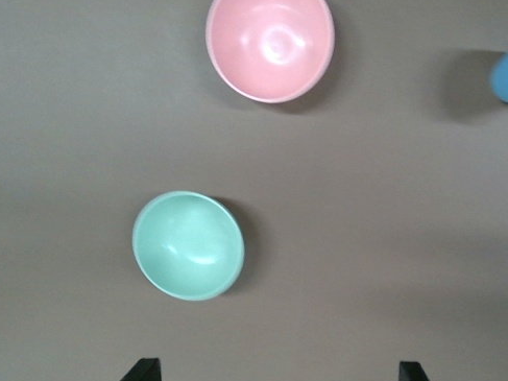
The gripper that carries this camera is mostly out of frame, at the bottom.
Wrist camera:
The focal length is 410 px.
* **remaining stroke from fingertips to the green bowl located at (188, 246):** 0.377 metres
